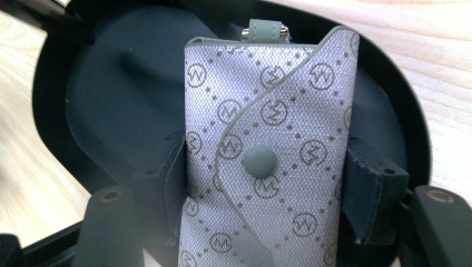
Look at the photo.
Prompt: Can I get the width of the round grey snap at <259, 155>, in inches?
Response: About 0.4 inches across.

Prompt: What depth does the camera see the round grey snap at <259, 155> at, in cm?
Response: That's 7.8 centimeters.

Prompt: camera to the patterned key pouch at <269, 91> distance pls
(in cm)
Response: I'd estimate 7.6 centimeters.

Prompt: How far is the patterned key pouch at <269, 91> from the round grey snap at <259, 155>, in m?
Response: Somewhere around 0.020 meters.

